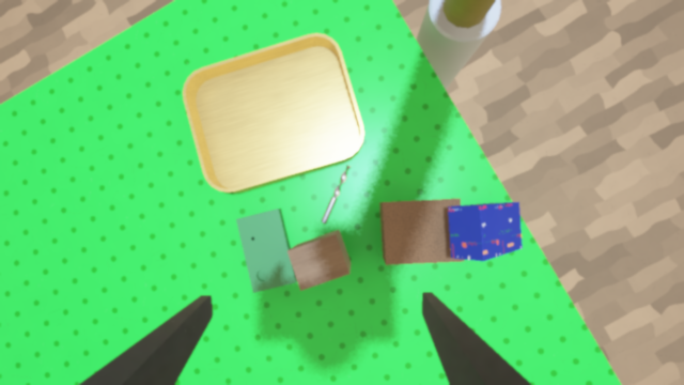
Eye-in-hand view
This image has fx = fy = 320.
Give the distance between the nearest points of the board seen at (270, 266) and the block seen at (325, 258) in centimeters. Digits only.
1.0
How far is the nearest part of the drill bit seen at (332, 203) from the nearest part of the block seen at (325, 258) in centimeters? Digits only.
1.3
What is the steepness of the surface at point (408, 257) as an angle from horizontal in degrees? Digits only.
0
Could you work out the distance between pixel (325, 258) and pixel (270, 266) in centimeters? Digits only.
9.1
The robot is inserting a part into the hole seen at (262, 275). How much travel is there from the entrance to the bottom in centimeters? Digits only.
0.5
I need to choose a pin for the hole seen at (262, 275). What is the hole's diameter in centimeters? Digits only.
1.5
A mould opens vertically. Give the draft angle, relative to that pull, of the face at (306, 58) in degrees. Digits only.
90
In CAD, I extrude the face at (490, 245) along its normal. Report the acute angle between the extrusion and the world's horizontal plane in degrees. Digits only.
47
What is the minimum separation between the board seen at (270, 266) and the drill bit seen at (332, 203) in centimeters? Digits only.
4.8
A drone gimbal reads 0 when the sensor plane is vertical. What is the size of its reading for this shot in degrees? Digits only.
87
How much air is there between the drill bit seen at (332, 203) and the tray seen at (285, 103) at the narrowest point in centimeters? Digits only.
0.4
